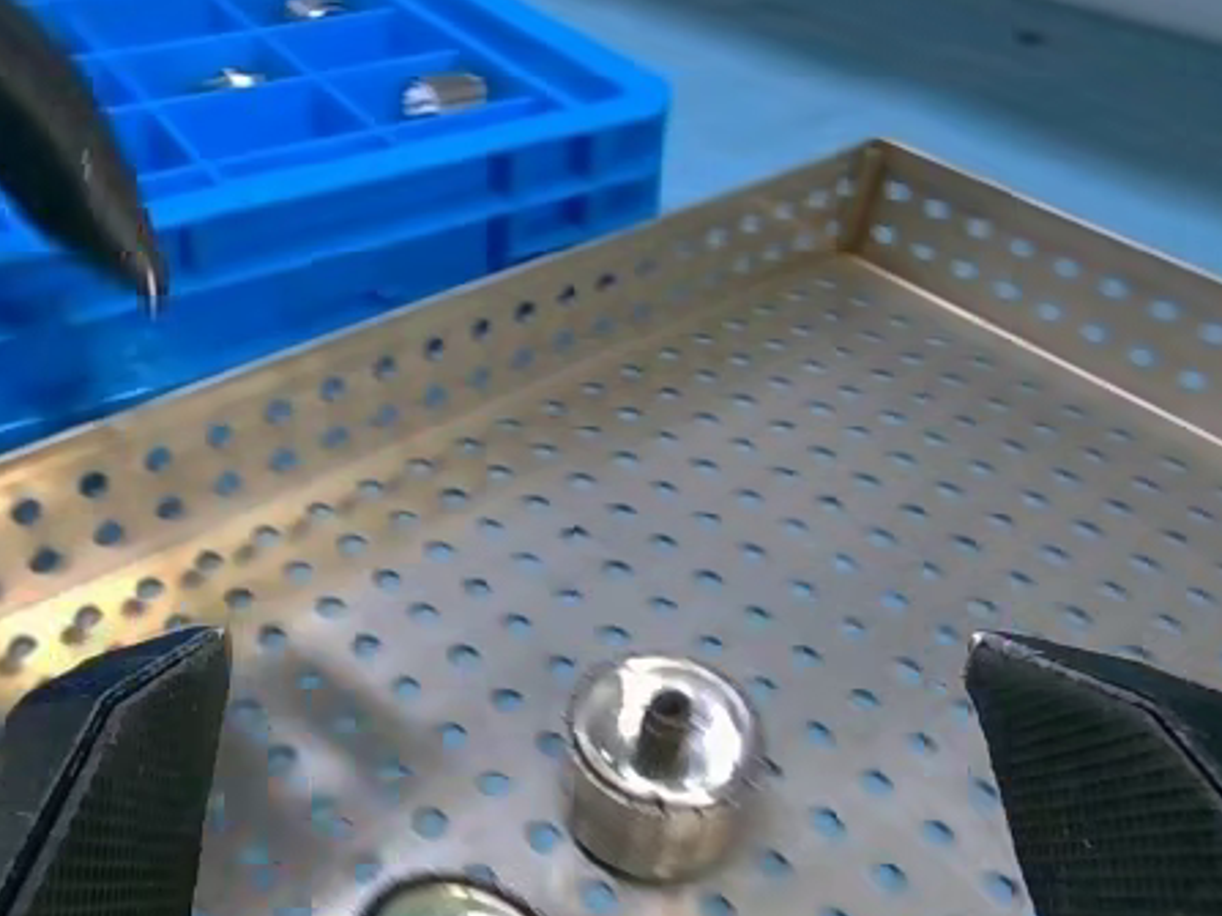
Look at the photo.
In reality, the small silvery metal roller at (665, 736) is 3.1 centimeters wide.
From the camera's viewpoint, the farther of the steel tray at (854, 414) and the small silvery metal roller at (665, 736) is the steel tray.
